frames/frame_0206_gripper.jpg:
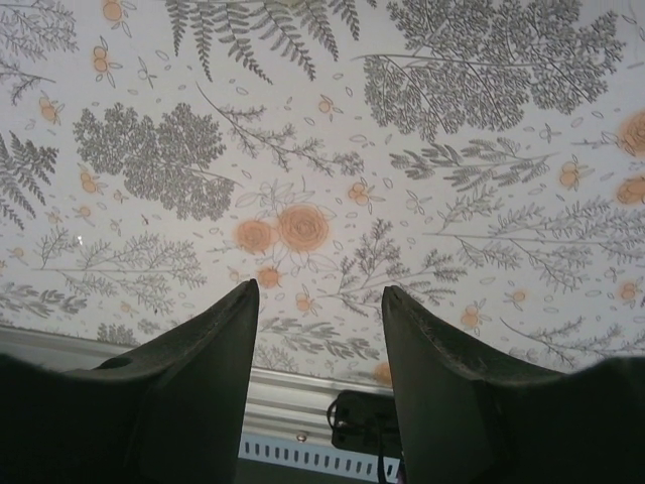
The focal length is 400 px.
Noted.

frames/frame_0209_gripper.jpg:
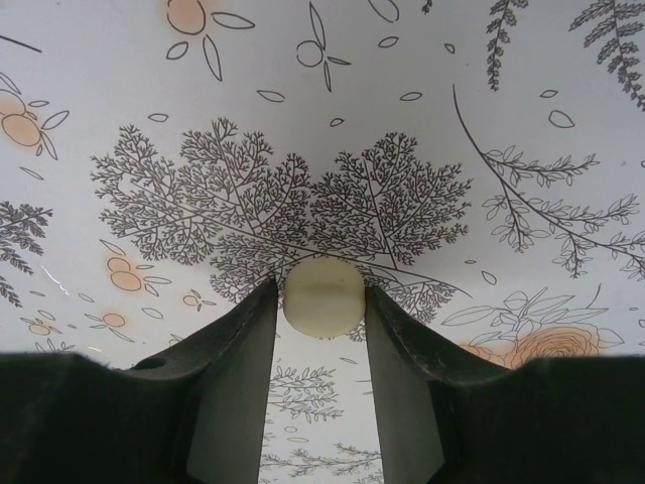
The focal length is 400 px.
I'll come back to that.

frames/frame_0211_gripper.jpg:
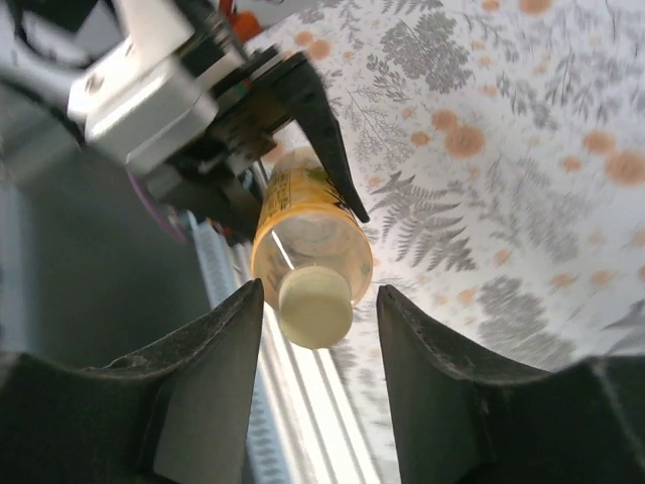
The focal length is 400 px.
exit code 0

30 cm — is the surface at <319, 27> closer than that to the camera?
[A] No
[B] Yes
[A]

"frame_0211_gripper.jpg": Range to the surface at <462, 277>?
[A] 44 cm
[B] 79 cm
[A]

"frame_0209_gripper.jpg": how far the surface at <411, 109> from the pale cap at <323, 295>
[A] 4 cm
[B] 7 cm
[B]

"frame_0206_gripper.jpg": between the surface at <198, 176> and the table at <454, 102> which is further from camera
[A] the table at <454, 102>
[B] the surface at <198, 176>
[B]

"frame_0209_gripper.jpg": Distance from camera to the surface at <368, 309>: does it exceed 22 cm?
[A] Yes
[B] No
[B]

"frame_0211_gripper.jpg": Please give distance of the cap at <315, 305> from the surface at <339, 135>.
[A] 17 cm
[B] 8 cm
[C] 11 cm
[C]

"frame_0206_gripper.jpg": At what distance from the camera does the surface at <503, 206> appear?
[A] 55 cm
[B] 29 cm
[B]

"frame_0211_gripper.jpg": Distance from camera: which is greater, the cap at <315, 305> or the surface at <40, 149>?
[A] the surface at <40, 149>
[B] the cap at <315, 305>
[A]

